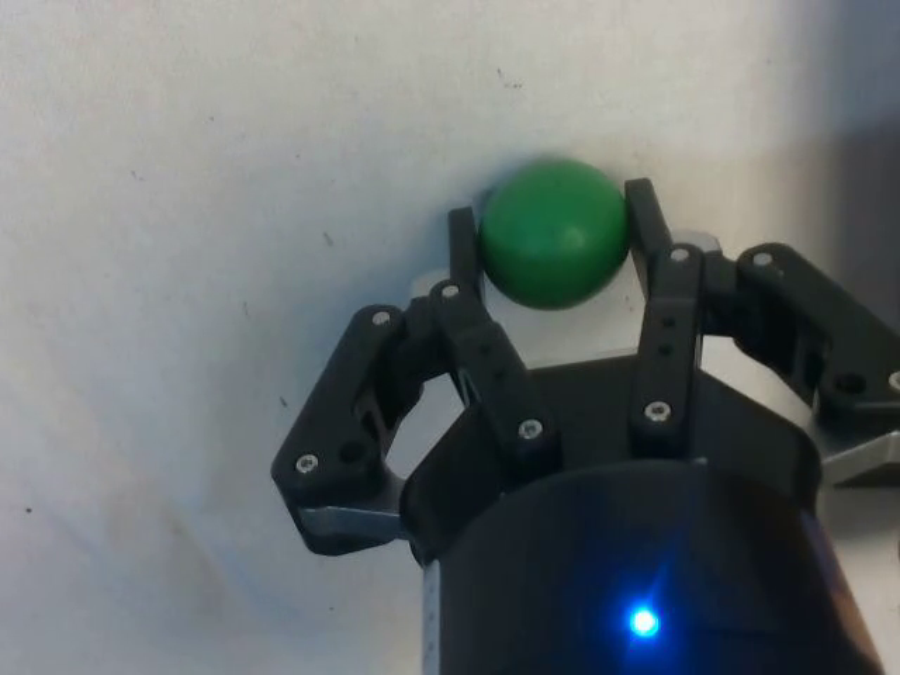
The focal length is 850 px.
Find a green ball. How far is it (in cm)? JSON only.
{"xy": [554, 225], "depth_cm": 22.8}
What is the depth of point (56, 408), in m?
0.299
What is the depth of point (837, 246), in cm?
28.5
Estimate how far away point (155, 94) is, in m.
0.234
